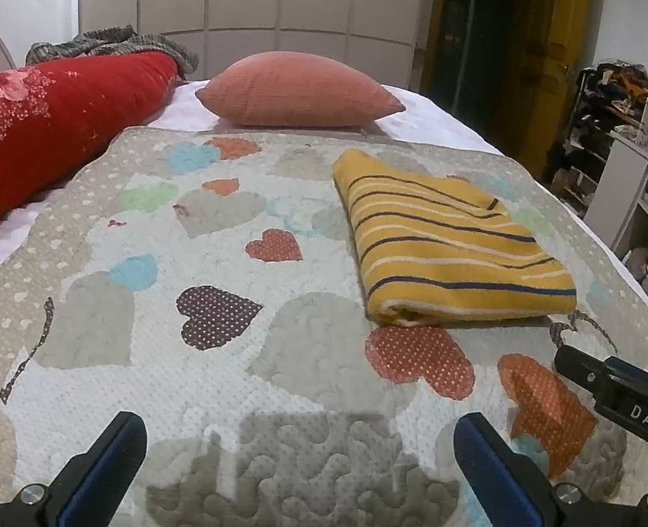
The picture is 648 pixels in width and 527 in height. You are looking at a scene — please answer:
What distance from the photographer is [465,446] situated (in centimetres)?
10.0

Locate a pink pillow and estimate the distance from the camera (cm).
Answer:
[300, 95], 67.0 cm

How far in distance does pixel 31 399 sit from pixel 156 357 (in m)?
0.105

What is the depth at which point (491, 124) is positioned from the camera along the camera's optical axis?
2952 millimetres

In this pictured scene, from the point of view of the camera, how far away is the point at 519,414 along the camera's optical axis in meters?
0.235

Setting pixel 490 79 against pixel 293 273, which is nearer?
pixel 293 273

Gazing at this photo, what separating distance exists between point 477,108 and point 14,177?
3530mm

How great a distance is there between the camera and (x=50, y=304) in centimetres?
26.4

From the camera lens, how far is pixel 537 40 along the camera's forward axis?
2.132 m

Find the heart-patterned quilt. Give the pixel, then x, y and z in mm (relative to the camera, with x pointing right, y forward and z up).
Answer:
(211, 243), at (-118, 369, 23)

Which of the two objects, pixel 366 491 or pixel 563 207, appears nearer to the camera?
pixel 366 491

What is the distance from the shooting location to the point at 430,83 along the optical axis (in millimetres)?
2807

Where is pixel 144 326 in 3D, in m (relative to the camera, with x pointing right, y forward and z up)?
(-0.143, 0.261, -0.048)

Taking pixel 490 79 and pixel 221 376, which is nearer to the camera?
pixel 221 376

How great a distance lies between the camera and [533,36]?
2167 mm

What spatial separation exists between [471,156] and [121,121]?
723 millimetres

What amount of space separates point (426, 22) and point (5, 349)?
3111mm

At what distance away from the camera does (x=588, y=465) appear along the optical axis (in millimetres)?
209

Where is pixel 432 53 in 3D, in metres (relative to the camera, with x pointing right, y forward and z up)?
(0.905, 2.556, 1.761)
